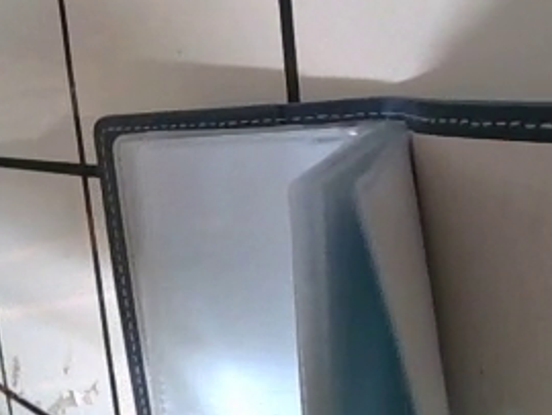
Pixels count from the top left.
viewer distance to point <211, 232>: 0.166 m
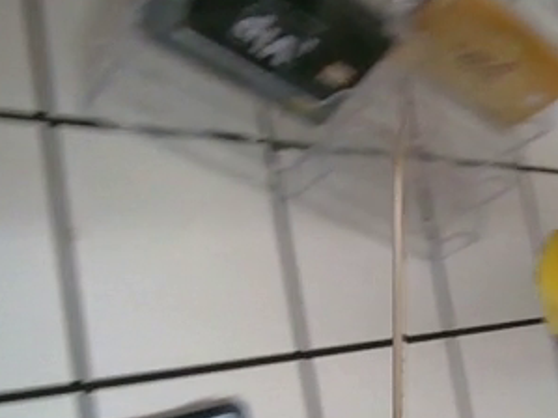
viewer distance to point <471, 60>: 0.339 m
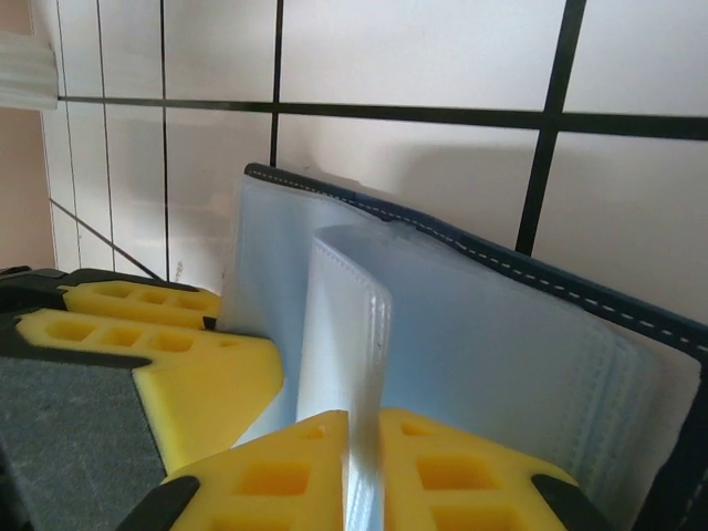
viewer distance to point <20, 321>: 0.105 m
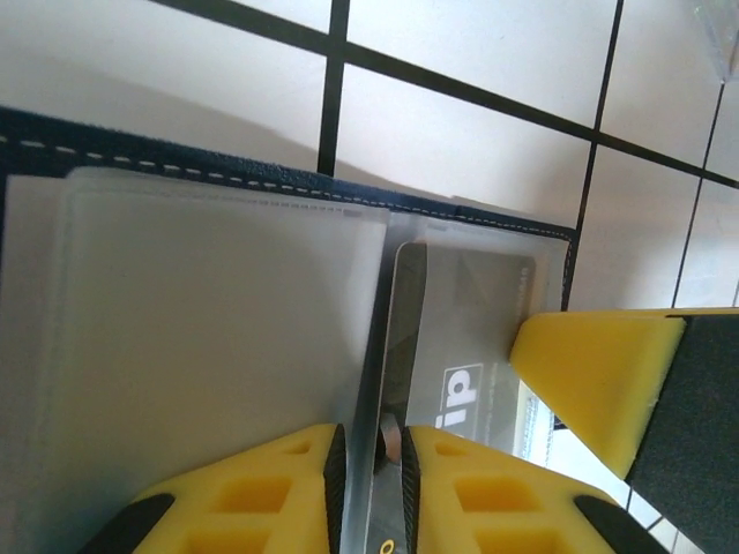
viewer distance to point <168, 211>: 0.063 m
